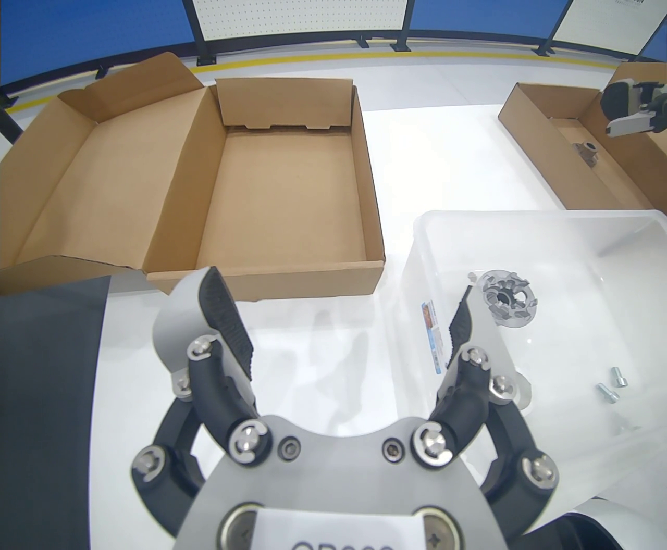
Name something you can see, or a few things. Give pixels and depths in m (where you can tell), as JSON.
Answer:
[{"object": "clear plastic bin", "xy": [520, 217]}, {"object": "toothed metal hub", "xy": [504, 302], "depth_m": 0.231}]

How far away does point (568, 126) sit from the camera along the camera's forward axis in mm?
440

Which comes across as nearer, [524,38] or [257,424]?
[257,424]

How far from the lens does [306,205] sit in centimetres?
34.0

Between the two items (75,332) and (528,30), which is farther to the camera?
(528,30)

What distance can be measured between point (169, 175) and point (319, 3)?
171.1 cm

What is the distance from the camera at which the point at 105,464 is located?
211 mm

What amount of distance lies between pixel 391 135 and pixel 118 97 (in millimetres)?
427

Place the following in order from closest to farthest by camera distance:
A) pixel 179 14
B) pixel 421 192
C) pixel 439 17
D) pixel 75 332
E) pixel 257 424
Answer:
1. pixel 257 424
2. pixel 75 332
3. pixel 421 192
4. pixel 179 14
5. pixel 439 17

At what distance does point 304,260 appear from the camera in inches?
12.01

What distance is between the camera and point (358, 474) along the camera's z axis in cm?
5.5

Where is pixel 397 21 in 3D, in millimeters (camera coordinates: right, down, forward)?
(429, -1551, 1410)

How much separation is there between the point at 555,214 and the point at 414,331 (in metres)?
0.174

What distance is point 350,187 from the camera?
35.7cm

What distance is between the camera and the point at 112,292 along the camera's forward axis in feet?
0.933

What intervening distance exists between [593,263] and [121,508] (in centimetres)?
59.3

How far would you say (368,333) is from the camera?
0.875 feet

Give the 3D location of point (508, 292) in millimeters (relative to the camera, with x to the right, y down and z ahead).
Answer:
(175, 15, 234)
